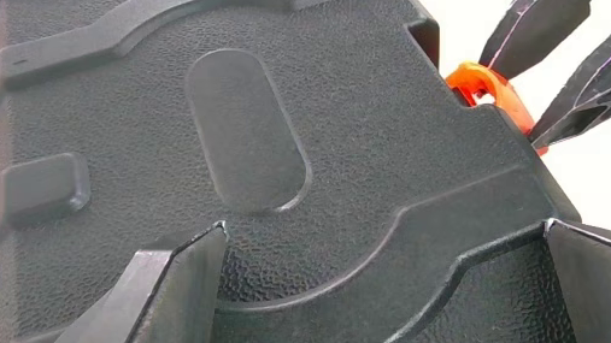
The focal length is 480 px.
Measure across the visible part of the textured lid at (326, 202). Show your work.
True size ≈ 12.0 cm
Opposite edges: (67, 215), (559, 192)
Size in the image = √((559 - 67)² + (215 - 192)²) = 493 px
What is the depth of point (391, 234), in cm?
10.8
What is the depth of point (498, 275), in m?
0.102
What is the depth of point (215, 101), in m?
0.134
